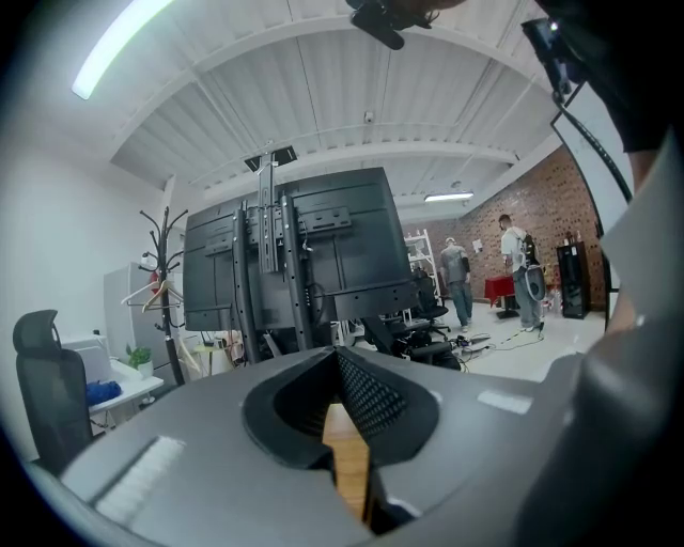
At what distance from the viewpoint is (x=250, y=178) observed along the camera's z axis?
1891 mm

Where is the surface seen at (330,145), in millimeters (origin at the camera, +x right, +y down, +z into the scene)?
(-79, -1600, 1763)

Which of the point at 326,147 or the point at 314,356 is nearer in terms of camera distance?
the point at 314,356

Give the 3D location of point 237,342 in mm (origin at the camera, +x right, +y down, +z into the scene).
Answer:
(-997, 729, 1391)

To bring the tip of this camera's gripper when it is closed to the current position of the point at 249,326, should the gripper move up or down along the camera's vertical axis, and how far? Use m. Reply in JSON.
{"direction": "down", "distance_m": 0.142}

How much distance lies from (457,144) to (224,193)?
3.542 meters

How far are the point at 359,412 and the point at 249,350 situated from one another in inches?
21.49

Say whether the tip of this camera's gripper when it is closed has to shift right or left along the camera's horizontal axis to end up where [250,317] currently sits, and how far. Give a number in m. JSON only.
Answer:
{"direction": "left", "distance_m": 0.310}

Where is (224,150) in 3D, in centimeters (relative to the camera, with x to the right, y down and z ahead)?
(-133.2, -143.4, 141.4)

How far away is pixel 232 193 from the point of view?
2.016 meters

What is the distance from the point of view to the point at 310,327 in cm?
49.9

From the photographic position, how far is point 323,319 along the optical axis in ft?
1.934

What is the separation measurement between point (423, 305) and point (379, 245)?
2194 mm

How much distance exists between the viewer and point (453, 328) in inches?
88.88

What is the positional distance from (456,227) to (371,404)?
4780 mm

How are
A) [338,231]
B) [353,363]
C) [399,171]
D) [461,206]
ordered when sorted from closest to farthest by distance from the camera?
[353,363]
[338,231]
[399,171]
[461,206]

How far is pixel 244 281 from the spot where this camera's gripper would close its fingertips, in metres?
0.535

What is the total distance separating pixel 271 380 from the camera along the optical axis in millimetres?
65

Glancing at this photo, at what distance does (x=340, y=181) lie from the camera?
2.279ft

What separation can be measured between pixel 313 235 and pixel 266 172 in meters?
0.374

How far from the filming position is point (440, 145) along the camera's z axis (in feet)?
5.606

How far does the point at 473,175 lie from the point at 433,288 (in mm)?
2453

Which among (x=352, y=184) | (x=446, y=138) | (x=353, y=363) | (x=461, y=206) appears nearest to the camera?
(x=353, y=363)

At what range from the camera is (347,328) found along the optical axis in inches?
112.77

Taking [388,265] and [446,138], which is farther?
[446,138]

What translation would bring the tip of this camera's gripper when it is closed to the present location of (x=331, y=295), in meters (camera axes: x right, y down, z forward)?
(-0.027, 0.042, 0.492)

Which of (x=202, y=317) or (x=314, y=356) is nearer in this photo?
(x=314, y=356)
